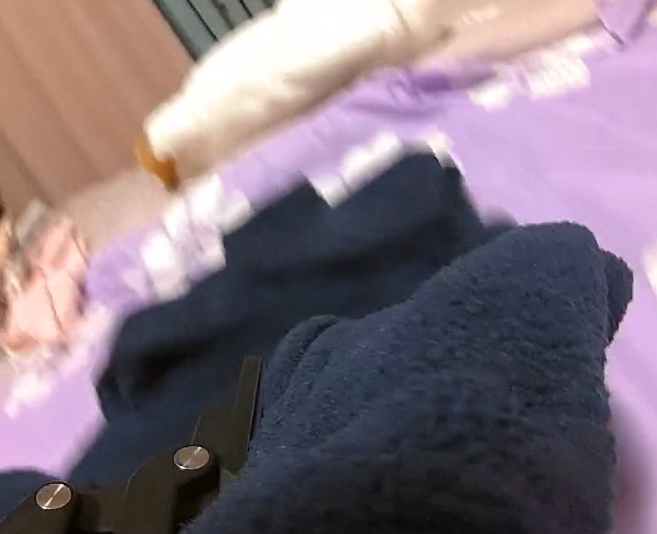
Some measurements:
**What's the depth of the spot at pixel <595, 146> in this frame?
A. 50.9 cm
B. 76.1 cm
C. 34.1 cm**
C. 34.1 cm

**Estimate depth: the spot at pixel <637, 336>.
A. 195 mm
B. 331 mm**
A. 195 mm

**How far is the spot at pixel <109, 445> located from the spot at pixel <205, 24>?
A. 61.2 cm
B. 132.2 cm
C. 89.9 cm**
B. 132.2 cm

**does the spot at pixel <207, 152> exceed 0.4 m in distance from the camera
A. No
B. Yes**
B. Yes

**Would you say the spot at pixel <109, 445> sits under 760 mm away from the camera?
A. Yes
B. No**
A. Yes

